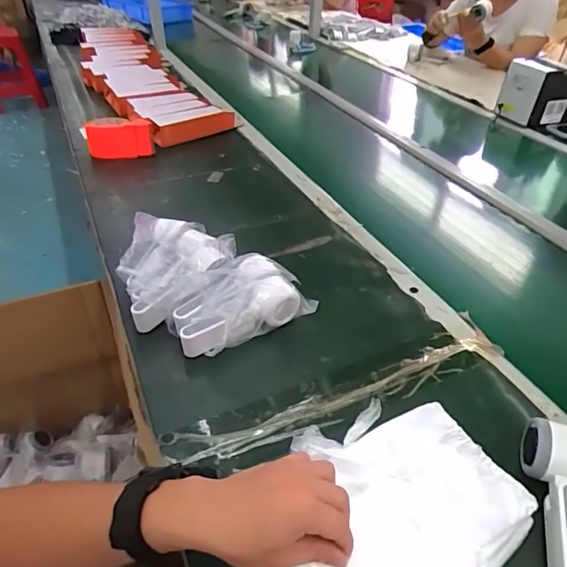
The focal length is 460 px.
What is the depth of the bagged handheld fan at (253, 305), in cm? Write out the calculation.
Edge pixels: (175, 331), (297, 279)
Actual span: about 18.1 cm
Span in pixels = sqrt((297 - 175)^2 + (331 - 279)^2) = 133 px
Depth = focal length * actual span / span in pixels = 460 * 18.1 / 133 = 62.6 cm
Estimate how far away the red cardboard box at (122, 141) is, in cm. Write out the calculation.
Edge pixels: (80, 131), (151, 128)
Actual span: about 16.0 cm
Span in pixels = sqrt((151 - 80)^2 + (131 - 128)^2) = 71 px
Depth = focal length * actual span / span in pixels = 460 * 16.0 / 71 = 103.7 cm
